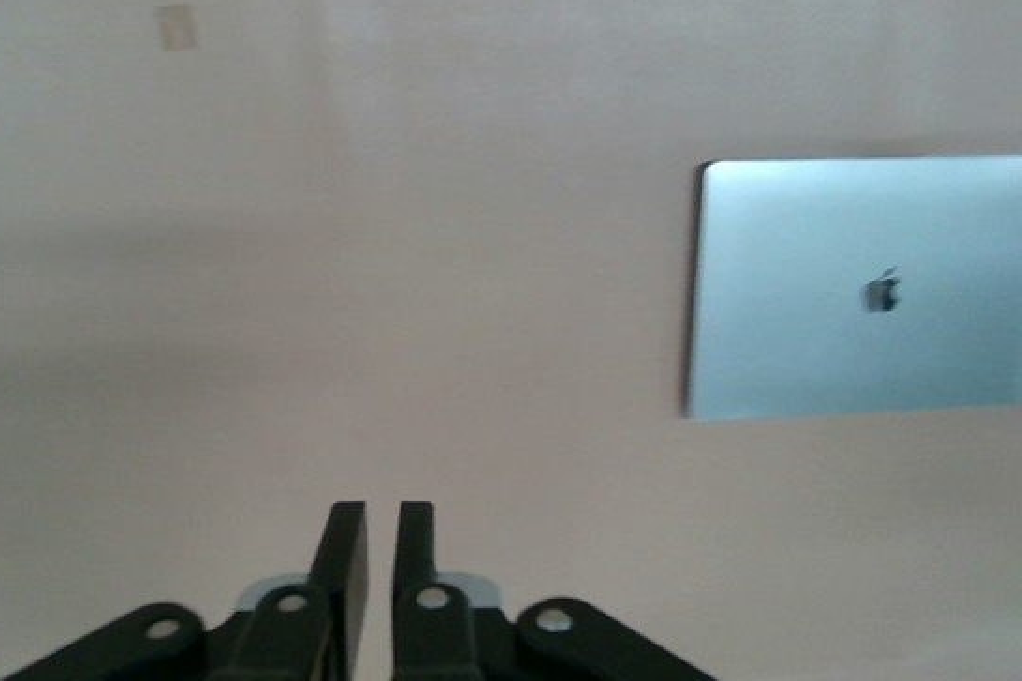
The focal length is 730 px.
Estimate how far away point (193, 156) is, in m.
0.516
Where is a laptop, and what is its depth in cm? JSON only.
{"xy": [858, 281], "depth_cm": 57.5}
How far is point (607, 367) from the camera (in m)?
0.580
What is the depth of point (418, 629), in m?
0.110
